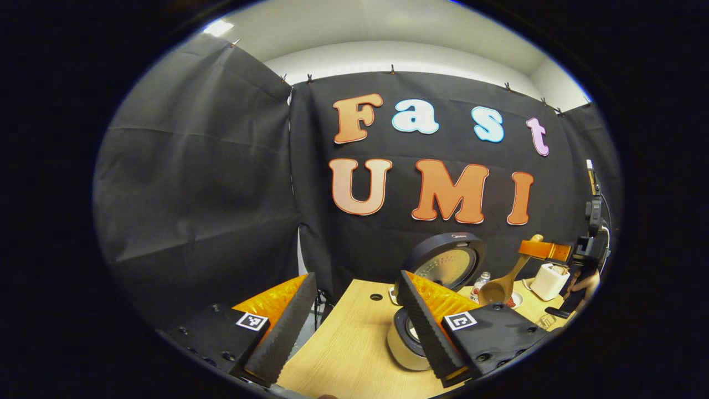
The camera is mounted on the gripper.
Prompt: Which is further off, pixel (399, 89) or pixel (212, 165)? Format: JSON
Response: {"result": "pixel (399, 89)"}

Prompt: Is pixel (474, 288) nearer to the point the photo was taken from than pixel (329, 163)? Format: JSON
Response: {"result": true}

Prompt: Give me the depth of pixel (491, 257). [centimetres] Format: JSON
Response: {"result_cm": 68.7}

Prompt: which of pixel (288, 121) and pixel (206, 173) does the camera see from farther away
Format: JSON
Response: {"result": "pixel (288, 121)"}

